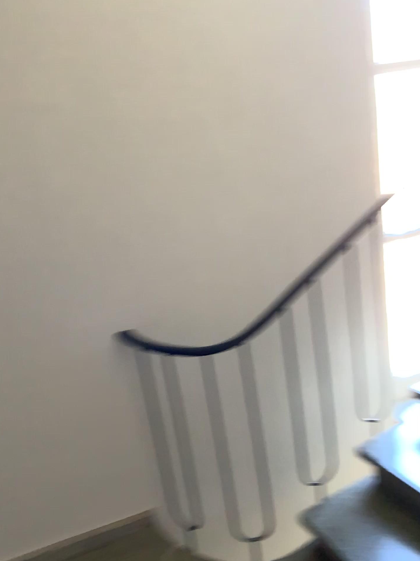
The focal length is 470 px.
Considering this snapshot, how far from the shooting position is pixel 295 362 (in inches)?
87.9

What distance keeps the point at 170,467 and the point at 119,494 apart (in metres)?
0.24

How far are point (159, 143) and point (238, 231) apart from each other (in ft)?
1.59

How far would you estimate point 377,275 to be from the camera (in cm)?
228

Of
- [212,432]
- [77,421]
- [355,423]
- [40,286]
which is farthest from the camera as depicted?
[355,423]

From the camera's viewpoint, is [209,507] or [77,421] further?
[209,507]

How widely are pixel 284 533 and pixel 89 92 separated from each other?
89.4 inches

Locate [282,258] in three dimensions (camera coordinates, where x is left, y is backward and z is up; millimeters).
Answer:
(-320, -2078, 98)

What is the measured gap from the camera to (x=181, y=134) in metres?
1.81

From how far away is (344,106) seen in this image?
2.02m

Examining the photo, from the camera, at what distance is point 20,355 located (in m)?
1.79

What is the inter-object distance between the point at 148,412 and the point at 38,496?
1.80ft

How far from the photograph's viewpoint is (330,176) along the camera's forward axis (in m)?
2.07

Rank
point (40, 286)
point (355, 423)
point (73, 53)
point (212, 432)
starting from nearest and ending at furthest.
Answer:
point (73, 53) < point (40, 286) < point (212, 432) < point (355, 423)

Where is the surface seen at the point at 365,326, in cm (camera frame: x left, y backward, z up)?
(-77, -233, -23)

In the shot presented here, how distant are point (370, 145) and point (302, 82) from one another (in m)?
0.45

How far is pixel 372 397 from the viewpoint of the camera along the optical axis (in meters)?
2.42

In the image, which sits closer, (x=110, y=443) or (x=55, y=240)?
(x=55, y=240)

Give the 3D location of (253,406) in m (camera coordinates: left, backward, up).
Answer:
(-0.21, -2.22, -0.59)

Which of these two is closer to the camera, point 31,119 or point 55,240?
point 31,119

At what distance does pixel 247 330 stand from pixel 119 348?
549mm

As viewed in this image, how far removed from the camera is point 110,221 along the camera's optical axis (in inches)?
70.6

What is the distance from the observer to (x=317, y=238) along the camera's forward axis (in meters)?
2.11
